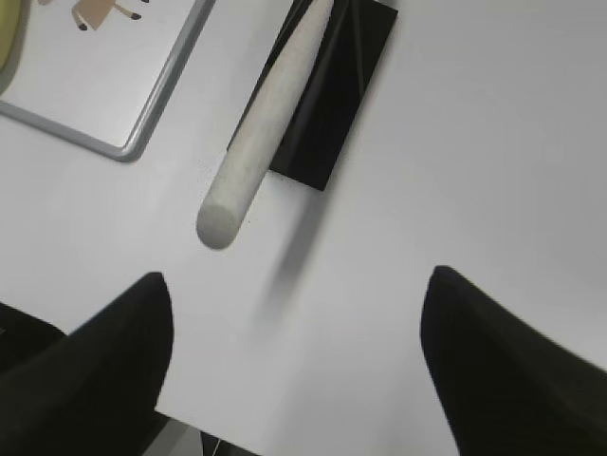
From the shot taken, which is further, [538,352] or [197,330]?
[197,330]

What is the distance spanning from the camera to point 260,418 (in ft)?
1.051

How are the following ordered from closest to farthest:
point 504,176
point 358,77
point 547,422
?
point 547,422 < point 358,77 < point 504,176

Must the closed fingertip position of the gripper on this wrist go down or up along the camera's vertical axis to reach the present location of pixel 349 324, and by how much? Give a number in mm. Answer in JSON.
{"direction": "down", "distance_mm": 56}

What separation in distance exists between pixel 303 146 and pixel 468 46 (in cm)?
15.4

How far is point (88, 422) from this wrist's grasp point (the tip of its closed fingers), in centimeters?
5.7

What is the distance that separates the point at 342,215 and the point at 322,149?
0.051m

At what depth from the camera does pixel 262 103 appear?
202 millimetres

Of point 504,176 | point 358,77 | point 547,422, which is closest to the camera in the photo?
point 547,422

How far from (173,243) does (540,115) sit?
0.294 meters

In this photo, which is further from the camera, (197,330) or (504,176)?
(504,176)

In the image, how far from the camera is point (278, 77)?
0.206 meters

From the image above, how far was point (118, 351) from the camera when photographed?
3.46 inches

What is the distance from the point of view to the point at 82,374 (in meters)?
0.075

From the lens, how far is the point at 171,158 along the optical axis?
1.116 ft

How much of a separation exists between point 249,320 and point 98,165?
0.508ft

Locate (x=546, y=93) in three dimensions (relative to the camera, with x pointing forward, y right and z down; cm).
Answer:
(36.6, 18.8, -9.1)

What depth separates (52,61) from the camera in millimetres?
339

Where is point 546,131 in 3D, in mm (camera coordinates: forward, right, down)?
(362, 186, -61)

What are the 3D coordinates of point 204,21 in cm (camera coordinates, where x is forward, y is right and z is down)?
(35.4, -7.6, -14.3)

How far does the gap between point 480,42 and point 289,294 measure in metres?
0.245

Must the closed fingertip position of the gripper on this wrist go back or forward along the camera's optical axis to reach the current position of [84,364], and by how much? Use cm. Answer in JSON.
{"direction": "back", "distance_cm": 4.3}

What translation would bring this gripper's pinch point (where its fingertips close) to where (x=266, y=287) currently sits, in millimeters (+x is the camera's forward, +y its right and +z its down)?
(211, -27, 29)

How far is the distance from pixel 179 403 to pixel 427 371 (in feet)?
0.568

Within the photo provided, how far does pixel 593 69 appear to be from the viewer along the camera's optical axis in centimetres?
37.1

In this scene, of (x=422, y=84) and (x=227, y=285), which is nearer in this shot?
(x=227, y=285)

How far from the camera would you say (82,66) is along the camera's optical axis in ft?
1.113
